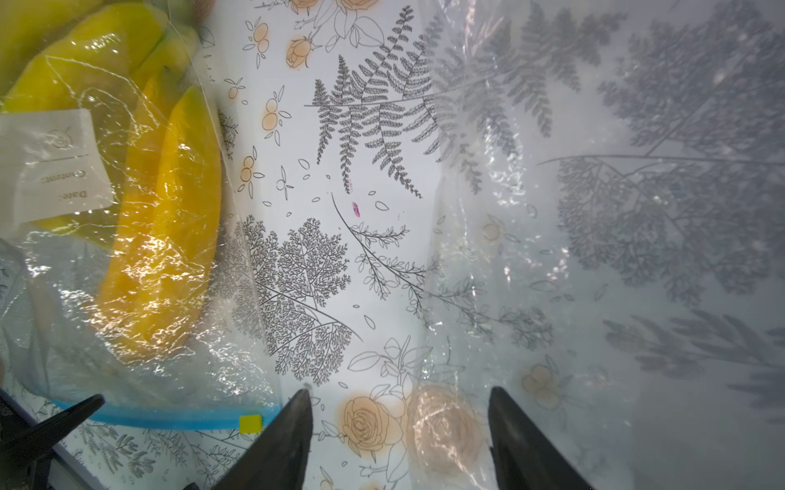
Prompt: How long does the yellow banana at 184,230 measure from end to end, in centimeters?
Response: Somewhere around 15.9 cm.

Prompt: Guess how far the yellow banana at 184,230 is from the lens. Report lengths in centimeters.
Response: 16.8 cm, roughly.

